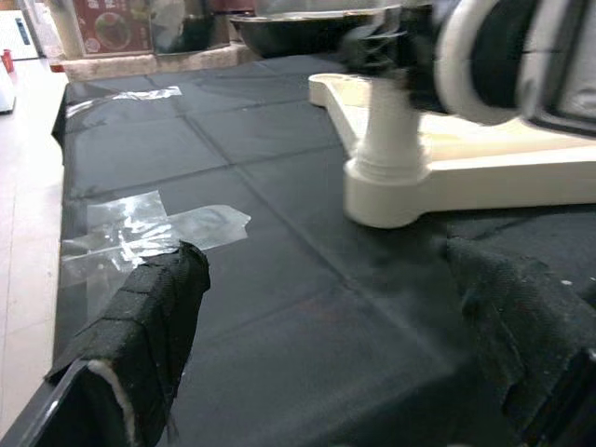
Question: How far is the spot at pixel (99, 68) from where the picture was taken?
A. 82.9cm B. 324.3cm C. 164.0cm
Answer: A.

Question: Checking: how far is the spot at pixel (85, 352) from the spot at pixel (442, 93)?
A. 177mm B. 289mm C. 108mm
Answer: A.

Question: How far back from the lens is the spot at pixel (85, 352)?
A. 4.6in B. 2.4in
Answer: B.

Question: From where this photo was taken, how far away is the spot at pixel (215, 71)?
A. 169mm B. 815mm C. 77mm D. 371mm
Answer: B.

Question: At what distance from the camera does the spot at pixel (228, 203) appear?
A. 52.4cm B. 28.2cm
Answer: B.

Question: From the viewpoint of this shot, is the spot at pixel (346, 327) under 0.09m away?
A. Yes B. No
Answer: B.

